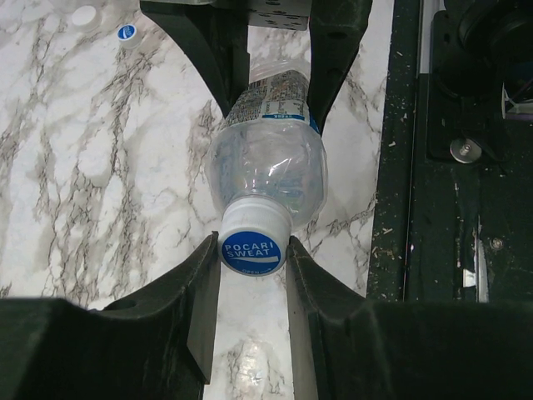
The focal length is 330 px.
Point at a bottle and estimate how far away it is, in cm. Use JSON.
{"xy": [265, 168], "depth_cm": 15.0}
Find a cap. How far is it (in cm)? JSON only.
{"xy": [256, 227], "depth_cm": 12.8}
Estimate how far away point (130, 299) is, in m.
0.079
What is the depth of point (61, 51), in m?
0.469
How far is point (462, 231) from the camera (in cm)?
31.3
